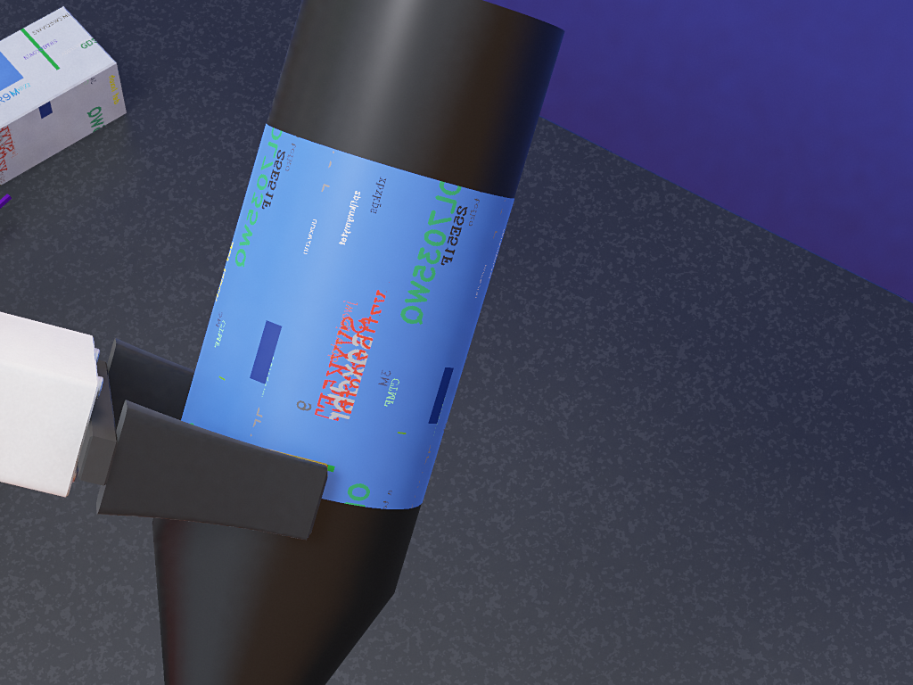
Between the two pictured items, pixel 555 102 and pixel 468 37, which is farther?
pixel 555 102

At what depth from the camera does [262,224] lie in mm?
439

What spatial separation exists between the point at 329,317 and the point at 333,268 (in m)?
0.011

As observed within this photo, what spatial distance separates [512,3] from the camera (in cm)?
108.5

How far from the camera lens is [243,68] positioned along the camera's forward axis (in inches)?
36.78

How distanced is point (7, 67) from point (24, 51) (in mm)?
12

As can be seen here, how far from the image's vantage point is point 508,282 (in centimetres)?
86.9

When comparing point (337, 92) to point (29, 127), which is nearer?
point (337, 92)

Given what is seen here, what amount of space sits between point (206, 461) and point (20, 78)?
50.3 cm

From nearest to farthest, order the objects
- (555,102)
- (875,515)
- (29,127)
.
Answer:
1. (875,515)
2. (29,127)
3. (555,102)

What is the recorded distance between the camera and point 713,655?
77.3cm

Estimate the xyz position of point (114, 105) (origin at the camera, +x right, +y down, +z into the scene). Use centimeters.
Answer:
(-15.8, -11.0, 90.8)

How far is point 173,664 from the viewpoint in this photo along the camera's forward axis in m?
0.458

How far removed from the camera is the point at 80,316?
85.6cm

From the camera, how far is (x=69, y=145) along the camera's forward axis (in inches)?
35.66

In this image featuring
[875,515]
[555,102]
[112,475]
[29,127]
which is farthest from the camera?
[555,102]

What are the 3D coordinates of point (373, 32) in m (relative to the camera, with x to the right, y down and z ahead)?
(-0.018, -0.067, 0.425)

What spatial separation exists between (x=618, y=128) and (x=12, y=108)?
1.239ft

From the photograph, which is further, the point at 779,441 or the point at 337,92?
the point at 779,441

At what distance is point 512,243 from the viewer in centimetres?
88.0

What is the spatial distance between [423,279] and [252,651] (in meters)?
0.094

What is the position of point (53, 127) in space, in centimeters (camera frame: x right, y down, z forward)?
(-18.3, -9.7, 89.0)
